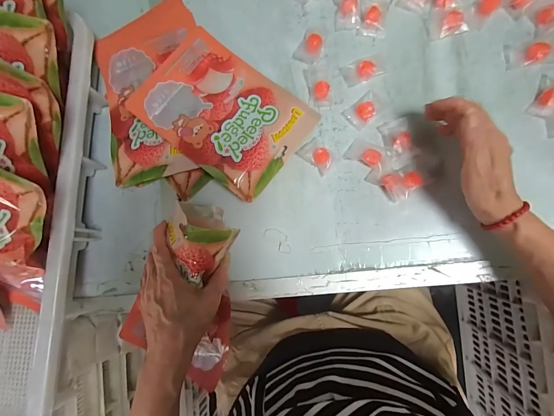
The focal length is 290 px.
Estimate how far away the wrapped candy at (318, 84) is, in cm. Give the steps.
Opposite edges: (315, 66), (321, 106)
Actual size ~ 5.3 cm
Size in pixels = sqrt((321 - 315)**2 + (106 - 66)**2) = 40 px
Depth = focal length * actual size / size in pixels = 290 * 5.3 / 40 = 38.4 cm
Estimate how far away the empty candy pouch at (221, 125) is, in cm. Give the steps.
Opposite edges: (158, 67), (283, 164)
Actual size ~ 21.2 cm
Size in pixels = sqrt((283 - 158)**2 + (164 - 67)**2) = 158 px
Depth = focal length * actual size / size in pixels = 290 * 21.2 / 158 = 38.9 cm
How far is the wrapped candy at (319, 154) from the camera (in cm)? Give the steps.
Opposite edges: (303, 144), (329, 168)
Actual size ~ 4.6 cm
Size in pixels = sqrt((329 - 303)**2 + (168 - 144)**2) = 35 px
Depth = focal length * actual size / size in pixels = 290 * 4.6 / 35 = 38.1 cm
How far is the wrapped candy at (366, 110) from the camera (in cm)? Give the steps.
Opposite edges: (350, 123), (382, 99)
Actual size ~ 5.2 cm
Size in pixels = sqrt((382 - 350)**2 + (123 - 99)**2) = 40 px
Depth = focal length * actual size / size in pixels = 290 * 5.2 / 40 = 37.7 cm
